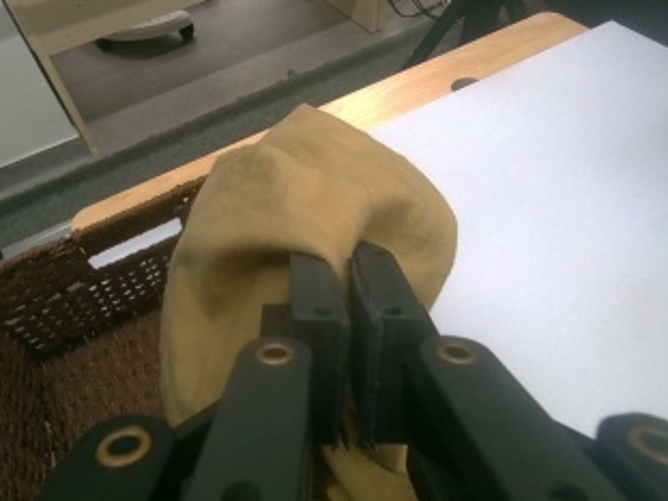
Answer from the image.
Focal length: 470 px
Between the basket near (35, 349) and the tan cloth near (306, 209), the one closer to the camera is the tan cloth.
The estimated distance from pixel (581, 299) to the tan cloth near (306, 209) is 0.41 metres.
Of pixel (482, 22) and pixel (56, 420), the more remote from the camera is pixel (482, 22).
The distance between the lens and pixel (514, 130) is 0.58 metres.
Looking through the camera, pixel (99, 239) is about 0.34 metres away.
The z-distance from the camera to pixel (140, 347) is 0.40 metres.
